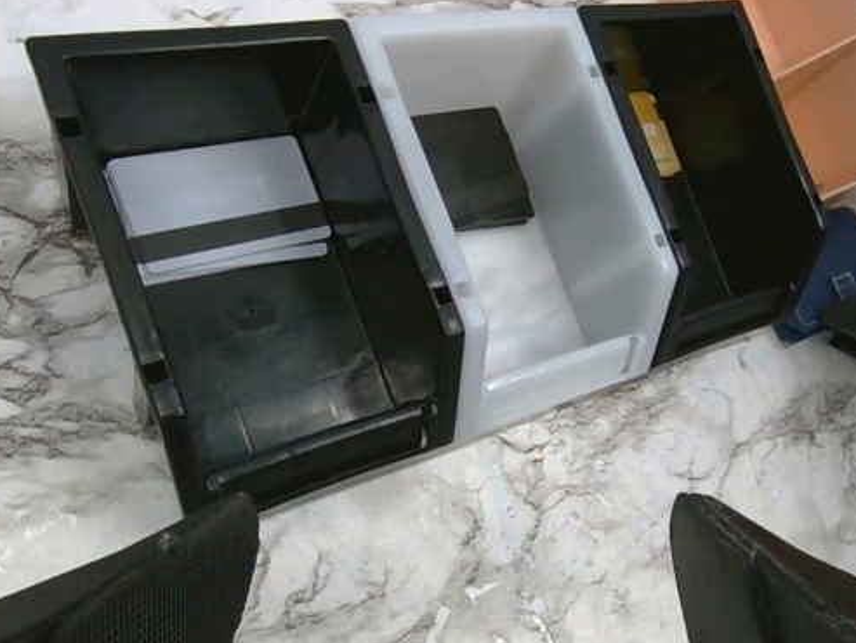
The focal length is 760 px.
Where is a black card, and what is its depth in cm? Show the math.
Pixel: (474, 164)
Endpoints: (454, 112), (498, 226)
Apparent span = √((498 − 454)² + (226 − 112)²) = 122 px
True span ≈ 6.5 cm
Distance from the camera = focal length × true span / apparent span = 760 × 6.5 / 122 = 40.5 cm
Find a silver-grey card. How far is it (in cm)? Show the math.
Pixel: (212, 198)
Endpoints: (206, 147), (229, 257)
Apparent span = √((229 − 206)² + (257 − 147)²) = 112 px
True span ≈ 5.3 cm
Distance from the camera = focal length × true span / apparent span = 760 × 5.3 / 112 = 36.0 cm
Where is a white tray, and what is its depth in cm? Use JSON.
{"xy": [591, 181], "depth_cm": 38.1}
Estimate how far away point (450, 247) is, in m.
0.31
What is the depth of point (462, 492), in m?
0.38
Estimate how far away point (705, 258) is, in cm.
47.7
